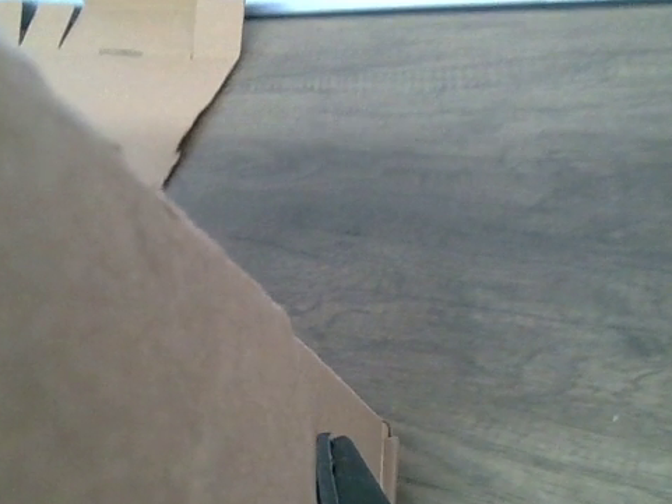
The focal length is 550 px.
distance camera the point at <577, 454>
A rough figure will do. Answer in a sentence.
The camera sees the point at <577, 454> at a depth of 29 centimeters.
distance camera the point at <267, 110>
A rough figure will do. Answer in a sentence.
The camera sees the point at <267, 110> at a depth of 48 centimeters.
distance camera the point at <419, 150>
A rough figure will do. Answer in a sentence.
The camera sees the point at <419, 150> at a depth of 42 centimeters.
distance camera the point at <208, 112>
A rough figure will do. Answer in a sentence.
The camera sees the point at <208, 112> at a depth of 49 centimeters.
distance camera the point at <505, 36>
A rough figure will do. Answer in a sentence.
The camera sees the point at <505, 36> at a depth of 47 centimeters.
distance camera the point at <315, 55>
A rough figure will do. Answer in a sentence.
The camera sees the point at <315, 55> at a depth of 51 centimeters.
